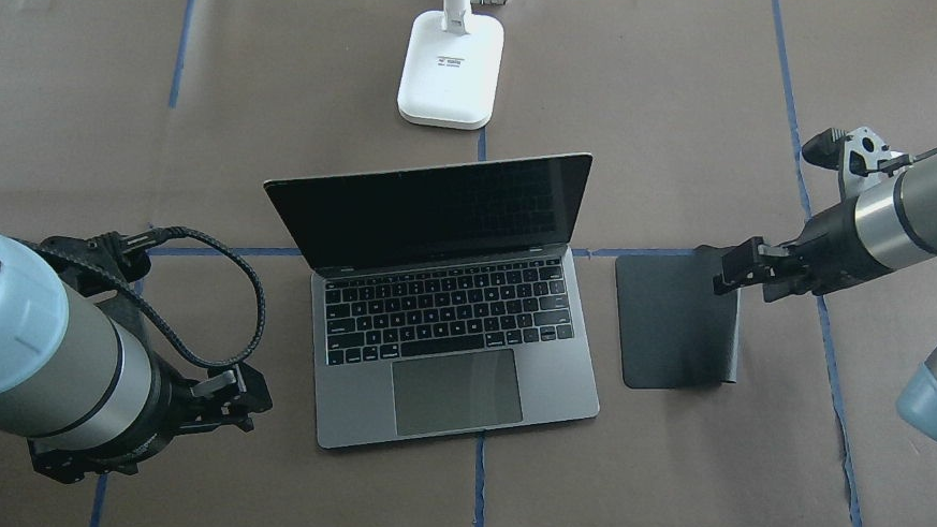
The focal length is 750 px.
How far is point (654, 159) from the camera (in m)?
0.94
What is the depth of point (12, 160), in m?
0.94
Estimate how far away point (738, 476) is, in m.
0.81
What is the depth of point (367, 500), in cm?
79.2
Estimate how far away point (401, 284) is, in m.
0.87
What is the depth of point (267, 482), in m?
0.80
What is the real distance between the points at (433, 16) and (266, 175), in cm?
31.1
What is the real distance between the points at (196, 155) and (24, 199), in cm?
21.6
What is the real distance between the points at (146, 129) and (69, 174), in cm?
10.8
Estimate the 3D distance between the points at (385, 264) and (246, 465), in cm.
27.5
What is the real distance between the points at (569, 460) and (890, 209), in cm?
39.4
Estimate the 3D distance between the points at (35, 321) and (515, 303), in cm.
59.3
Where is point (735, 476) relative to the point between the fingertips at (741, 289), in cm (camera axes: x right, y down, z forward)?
-0.6, 20.1, -0.2
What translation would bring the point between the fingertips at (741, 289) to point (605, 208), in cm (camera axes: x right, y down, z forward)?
-12.9, -10.7, 11.8
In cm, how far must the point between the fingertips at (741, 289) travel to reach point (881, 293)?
20.5
